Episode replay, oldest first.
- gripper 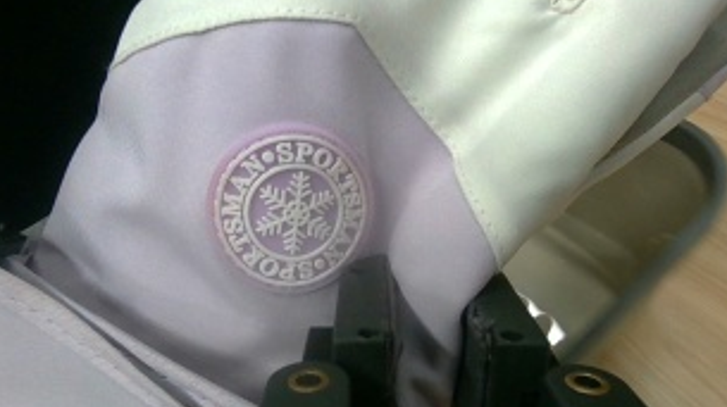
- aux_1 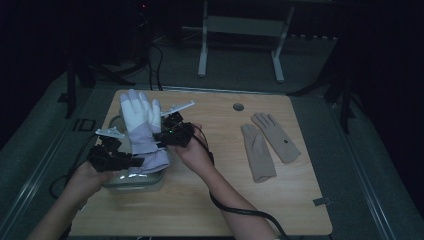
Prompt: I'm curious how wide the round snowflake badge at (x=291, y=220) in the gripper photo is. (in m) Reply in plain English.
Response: The real-world width of the round snowflake badge at (x=291, y=220) in the gripper photo is close to 0.027 m.

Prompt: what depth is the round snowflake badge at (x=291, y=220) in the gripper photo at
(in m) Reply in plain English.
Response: The distance between the lens and the round snowflake badge at (x=291, y=220) in the gripper photo is 0.095 m.

